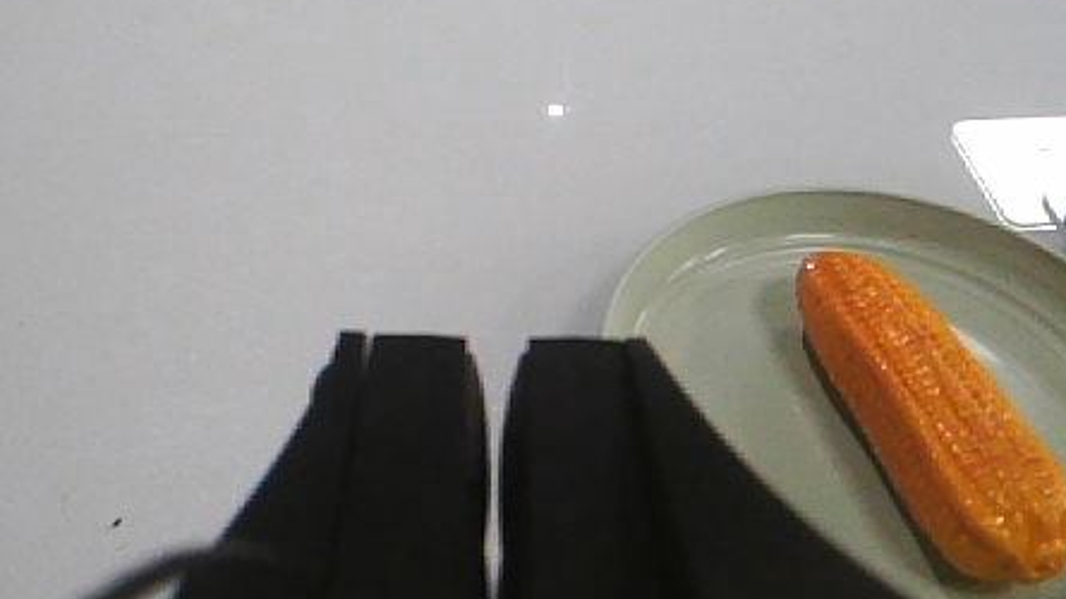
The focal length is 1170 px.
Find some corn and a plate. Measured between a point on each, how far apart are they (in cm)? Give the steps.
Corn: pixel (985, 489), depth: about 34.4 cm
Plate: pixel (707, 293), depth: about 45.0 cm
Gap in the image plane: about 7.5 cm
Depth gap = 45.0 - 34.4 = 10.6 cm
Straight-line distance = sqrt(gap in the image plane^2 + depth gap^2) = sqrt(7.5^2 + 10.6^2) = 13.0 cm
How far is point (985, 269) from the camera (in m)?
0.461
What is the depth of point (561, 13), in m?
0.643
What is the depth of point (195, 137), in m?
0.554
